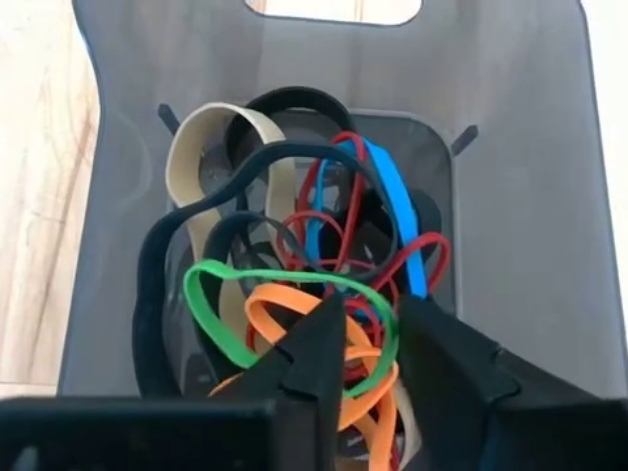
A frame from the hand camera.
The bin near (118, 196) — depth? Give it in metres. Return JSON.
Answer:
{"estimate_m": 0.177}
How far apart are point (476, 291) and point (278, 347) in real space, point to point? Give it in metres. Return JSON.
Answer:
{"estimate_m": 0.127}
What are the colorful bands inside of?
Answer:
The bands are inside a grey plastic bin.
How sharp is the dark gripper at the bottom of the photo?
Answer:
It is blurry and out of focus.
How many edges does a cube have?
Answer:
Twelve edges.
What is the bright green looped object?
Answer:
It is a green rubber band.
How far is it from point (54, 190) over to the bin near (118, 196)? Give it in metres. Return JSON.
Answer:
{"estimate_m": 0.028}
